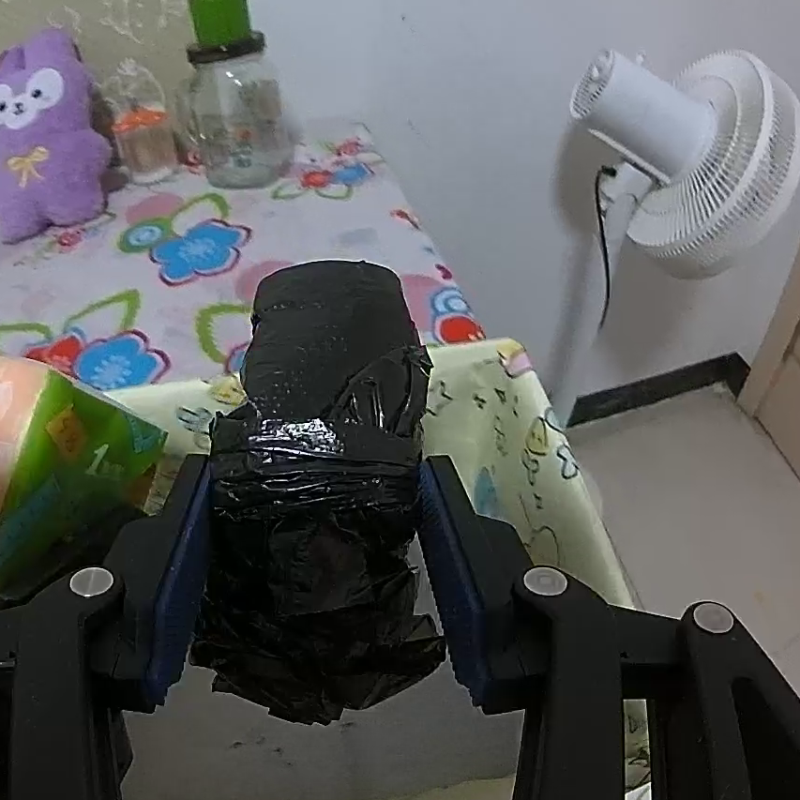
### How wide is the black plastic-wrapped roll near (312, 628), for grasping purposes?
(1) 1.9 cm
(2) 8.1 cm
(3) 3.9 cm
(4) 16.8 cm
3

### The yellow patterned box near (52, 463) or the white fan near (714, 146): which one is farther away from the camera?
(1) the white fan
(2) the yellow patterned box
1

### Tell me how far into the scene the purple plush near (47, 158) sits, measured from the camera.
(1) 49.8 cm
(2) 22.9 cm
1

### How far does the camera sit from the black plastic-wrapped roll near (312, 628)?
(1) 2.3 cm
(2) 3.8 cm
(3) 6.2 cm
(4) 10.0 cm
4

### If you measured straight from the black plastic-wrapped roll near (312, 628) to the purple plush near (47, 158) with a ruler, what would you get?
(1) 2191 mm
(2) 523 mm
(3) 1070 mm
2

